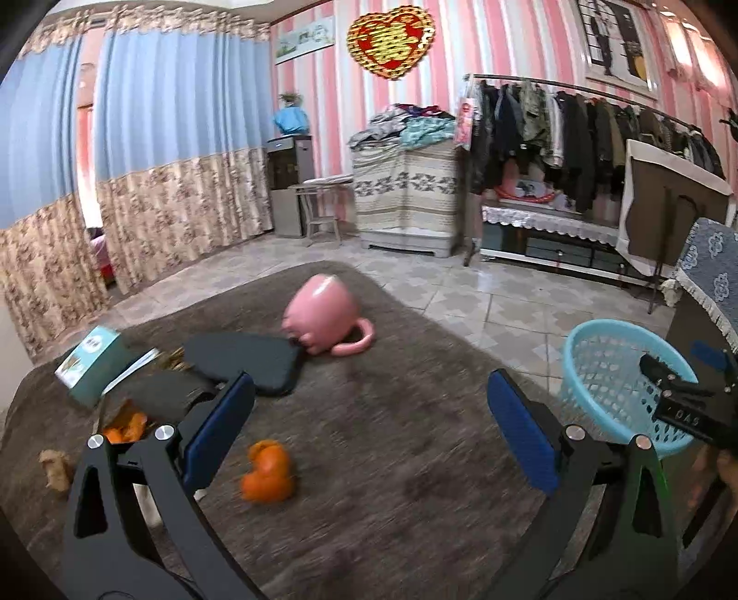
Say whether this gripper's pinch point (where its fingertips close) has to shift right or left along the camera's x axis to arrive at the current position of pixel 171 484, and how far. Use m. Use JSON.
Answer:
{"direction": "left", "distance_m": 0.045}

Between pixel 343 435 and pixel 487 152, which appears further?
pixel 487 152

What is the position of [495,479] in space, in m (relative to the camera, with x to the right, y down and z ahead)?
(0.095, 0.139, 0.165)

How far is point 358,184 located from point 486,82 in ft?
4.07

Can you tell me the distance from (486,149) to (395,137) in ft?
2.09

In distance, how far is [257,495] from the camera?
150 mm

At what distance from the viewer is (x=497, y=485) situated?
0.526 ft

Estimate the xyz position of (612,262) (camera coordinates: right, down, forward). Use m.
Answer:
(1.719, -0.219, 1.457)

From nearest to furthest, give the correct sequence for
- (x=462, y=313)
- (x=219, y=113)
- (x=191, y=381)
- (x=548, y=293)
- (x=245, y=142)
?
(x=191, y=381) → (x=462, y=313) → (x=548, y=293) → (x=219, y=113) → (x=245, y=142)

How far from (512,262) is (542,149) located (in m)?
0.85

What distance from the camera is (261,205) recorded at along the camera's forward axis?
2749 mm

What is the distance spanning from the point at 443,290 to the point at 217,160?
2.27 m

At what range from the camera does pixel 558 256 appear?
165.3 cm

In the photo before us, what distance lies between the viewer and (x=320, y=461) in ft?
0.65

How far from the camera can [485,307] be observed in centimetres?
137.3

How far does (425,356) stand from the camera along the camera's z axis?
302 mm

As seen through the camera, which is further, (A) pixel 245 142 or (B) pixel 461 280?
(A) pixel 245 142

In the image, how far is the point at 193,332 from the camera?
343mm

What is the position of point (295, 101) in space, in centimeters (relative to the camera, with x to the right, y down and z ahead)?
(-74.3, -195.8, 236.4)

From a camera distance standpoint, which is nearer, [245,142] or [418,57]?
[418,57]

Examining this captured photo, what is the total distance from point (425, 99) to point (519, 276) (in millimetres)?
1596

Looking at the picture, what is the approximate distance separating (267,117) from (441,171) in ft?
6.65

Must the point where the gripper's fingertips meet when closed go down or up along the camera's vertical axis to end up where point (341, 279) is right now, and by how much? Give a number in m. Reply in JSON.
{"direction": "up", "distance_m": 0.060}

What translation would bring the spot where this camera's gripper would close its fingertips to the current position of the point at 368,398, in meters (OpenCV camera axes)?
(0.000, 0.063, 0.125)

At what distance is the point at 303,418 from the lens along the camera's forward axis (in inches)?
9.28

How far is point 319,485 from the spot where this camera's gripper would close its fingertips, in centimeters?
12.3

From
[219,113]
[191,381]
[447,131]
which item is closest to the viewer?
[191,381]
